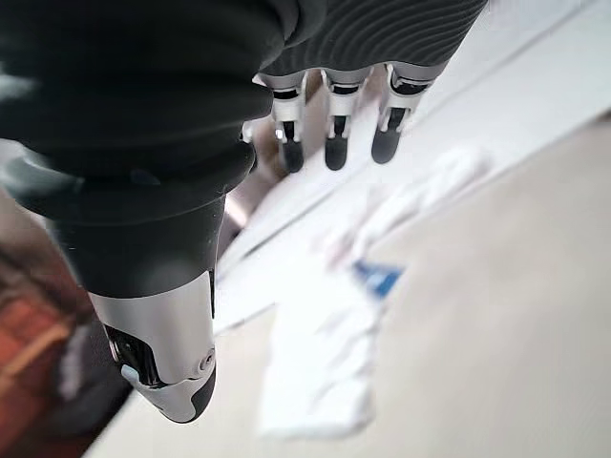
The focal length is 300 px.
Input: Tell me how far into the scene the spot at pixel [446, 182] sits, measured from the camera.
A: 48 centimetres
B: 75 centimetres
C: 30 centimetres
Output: A: 48 centimetres
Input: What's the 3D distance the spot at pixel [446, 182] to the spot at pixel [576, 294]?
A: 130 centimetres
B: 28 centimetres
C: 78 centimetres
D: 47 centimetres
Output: B: 28 centimetres
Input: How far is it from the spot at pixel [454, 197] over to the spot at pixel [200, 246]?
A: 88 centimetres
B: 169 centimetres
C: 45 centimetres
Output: C: 45 centimetres
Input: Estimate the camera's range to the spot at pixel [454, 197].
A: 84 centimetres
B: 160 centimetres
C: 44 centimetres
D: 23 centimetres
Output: C: 44 centimetres
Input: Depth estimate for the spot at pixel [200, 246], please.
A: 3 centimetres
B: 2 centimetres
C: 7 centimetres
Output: C: 7 centimetres
